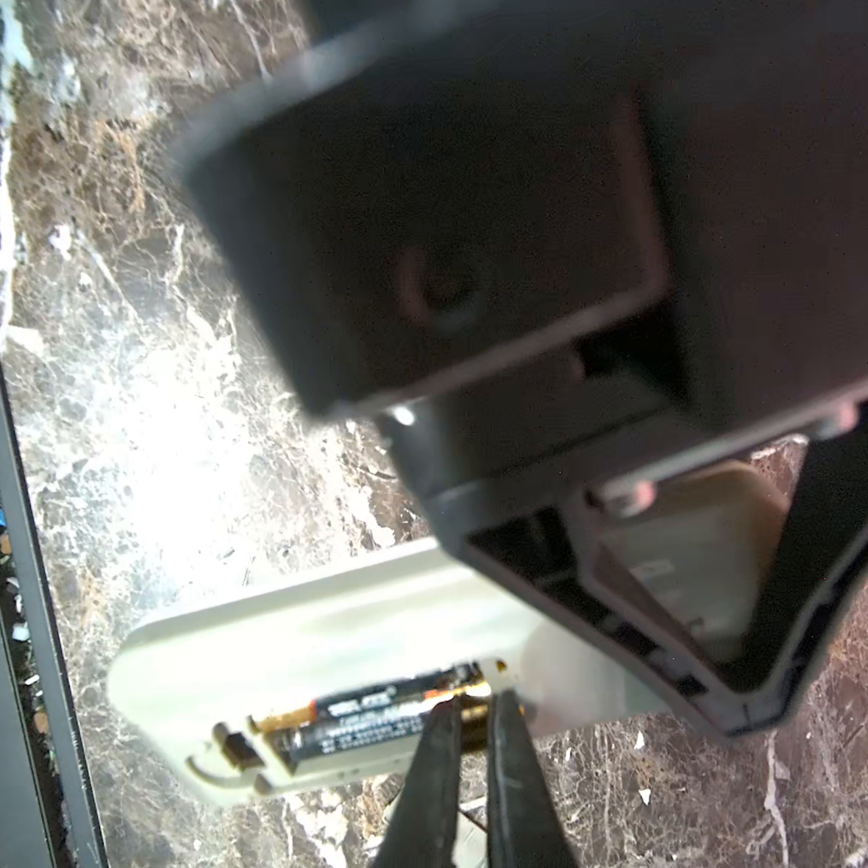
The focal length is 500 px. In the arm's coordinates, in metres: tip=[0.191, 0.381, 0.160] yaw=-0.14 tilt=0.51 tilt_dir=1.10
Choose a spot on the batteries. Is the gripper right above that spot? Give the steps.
Batteries: pixel (373, 716)
Going straight down, the gripper lands at: (464, 726)
Offset right in the image ≈ -0.017 m
Offset up in the image ≈ 0.002 m
Image right, in the arm's axes = (cos(yaw), sin(yaw)) = (cos(-0.14), sin(-0.14)) = (0.990, -0.140)
Image up, in the arm's axes = (-sin(yaw), cos(yaw)) = (0.140, 0.990)
Move = offset right · image right + offset up · image up = -0.017 · (0.990, -0.140) + 0.002 · (0.140, 0.990) = (-0.017, 0.004) m
New position = tip + move = (0.191, 0.381) + (-0.017, 0.004) = (0.174, 0.385) m
Length of the move = √((-0.017)² + 0.004²) = 0.017 m
Lined up (within 0.02 m)? 0.017 < 0.02, so yes
